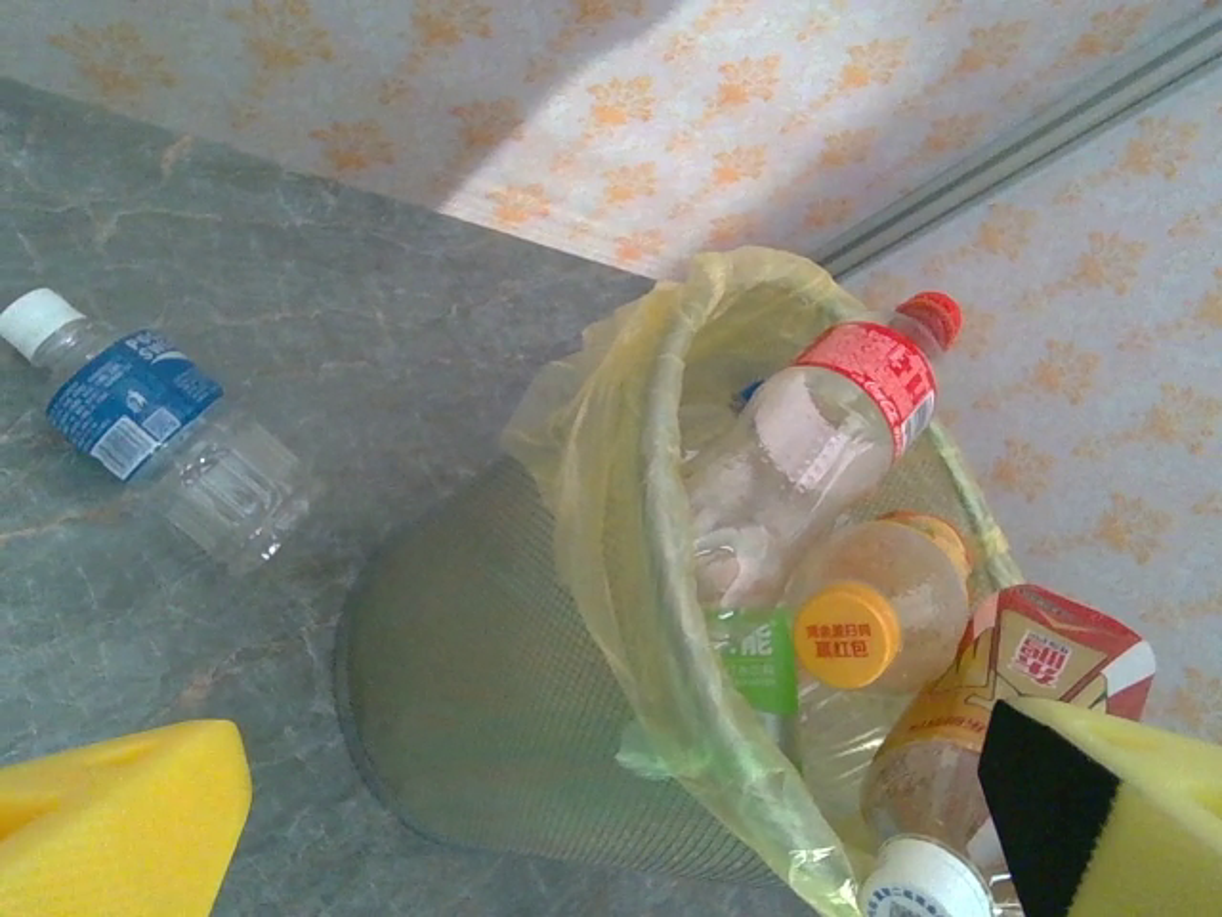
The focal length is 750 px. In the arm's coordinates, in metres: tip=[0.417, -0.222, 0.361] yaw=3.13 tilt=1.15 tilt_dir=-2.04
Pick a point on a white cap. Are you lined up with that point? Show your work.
White cap: pixel (919, 879)
Spot straight below the gripper: (45, 835)
Error right in the image ≈ 0.153 m
Error up in the image ≈ -0.016 m
Image right, in the arm's axes = (cos(yaw), sin(yaw)) = (cos(3.13), sin(3.13)) = (-1.000, 0.012)
Image up, in the arm's axes = (-sin(yaw), cos(yaw)) = (-0.012, -1.000)
Move = error right × image right + error up × image up = 0.153 × (-1.000, 0.012) + (-0.016) × (-0.012, -1.000) = (-0.153, 0.018) m
Goal = tip + move = (0.417, -0.222) + (-0.153, 0.018) = (0.264, -0.204) m
Distance to move = √((-0.153)² + 0.018²) = 0.154 m
Lined up (within 0.02 m)? 0.154 ≥ 0.02, so no
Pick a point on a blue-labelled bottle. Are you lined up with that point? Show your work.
Blue-labelled bottle: pixel (134, 402)
Spot straight below the gripper: (45, 835)
Error right in the image ≈ -0.030 m, ignoring height (the point only appears right of the landing spot because of the viewpoint)
Error up in the image ≈ 0.173 m
Image right, in the arm's axes = (cos(yaw), sin(yaw)) = (cos(3.13), sin(3.13)) = (-1.000, 0.012)
Image up, in the arm's axes = (-sin(yaw), cos(yaw)) = (-0.012, -1.000)
Move = error right × image right + error up × image up = -0.030 × (-1.000, 0.012) + 0.173 × (-0.012, -1.000) = (0.028, -0.173) m
Goal = tip + move = (0.417, -0.222) + (0.028, -0.173) = (0.445, -0.395) m
Distance to move = √(0.028² + (-0.173)²) = 0.175 m
Lined up (within 0.02 m)? 0.175 ≥ 0.02, so no
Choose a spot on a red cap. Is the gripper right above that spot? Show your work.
Red cap: pixel (936, 310)
Spot straight below the gripper: (45, 835)
Error right in the image ≈ 0.248 m
Error up in the image ≈ 0.229 m
Image right, in the arm's axes = (cos(yaw), sin(yaw)) = (cos(3.13), sin(3.13)) = (-1.000, 0.012)
Image up, in the arm's axes = (-sin(yaw), cos(yaw)) = (-0.012, -1.000)
Move = error right × image right + error up × image up = 0.248 × (-1.000, 0.012) + 0.229 × (-0.012, -1.000) = (-0.251, -0.226) m
Goal = tip + move = (0.417, -0.222) + (-0.251, -0.226) = (0.166, -0.448) m
Distance to move = √((-0.251)² + (-0.226)²) = 0.338 m
Lined up (within 0.02 m)? 0.338 ≥ 0.02, so no
